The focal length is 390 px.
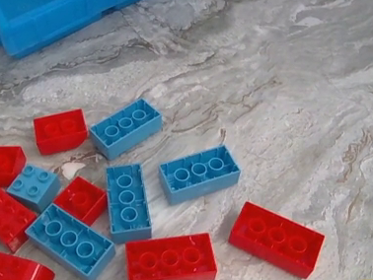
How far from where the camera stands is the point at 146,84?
434mm

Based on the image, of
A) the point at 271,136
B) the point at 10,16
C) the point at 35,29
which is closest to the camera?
the point at 271,136

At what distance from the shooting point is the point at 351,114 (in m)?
0.42

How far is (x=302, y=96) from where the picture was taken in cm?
43.1

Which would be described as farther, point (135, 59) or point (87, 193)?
point (135, 59)

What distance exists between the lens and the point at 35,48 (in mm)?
452

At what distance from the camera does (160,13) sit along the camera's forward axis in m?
0.53

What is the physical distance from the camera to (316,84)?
444 mm

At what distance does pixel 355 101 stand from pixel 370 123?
0.03 meters

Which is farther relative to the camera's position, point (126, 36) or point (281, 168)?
point (126, 36)

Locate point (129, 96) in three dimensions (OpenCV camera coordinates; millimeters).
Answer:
(-62, -47, 419)

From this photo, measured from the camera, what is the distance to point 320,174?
364 mm

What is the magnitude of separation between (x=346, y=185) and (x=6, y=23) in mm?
374

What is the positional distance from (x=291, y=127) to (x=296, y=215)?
0.10 m

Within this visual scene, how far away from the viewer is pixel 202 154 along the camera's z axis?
34.5 cm

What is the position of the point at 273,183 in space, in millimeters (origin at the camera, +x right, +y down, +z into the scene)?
(77, 40, 354)

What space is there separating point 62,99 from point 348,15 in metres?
0.39
